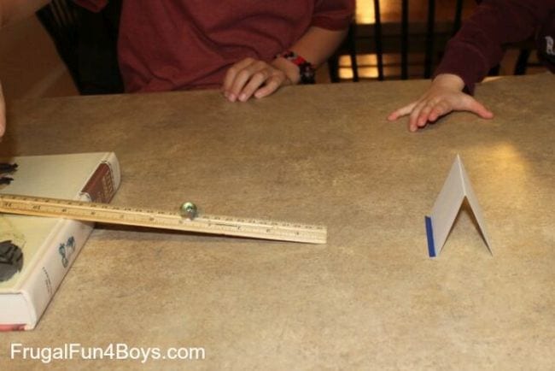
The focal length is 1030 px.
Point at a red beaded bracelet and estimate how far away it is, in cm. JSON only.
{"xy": [302, 67], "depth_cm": 130.4}
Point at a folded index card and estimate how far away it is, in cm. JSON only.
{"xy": [452, 209], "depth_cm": 84.7}
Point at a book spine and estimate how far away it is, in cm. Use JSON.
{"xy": [67, 241], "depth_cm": 86.9}
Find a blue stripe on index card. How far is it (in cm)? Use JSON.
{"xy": [429, 237], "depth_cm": 86.4}
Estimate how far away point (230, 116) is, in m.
1.114
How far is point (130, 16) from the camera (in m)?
1.308
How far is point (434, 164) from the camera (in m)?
0.969
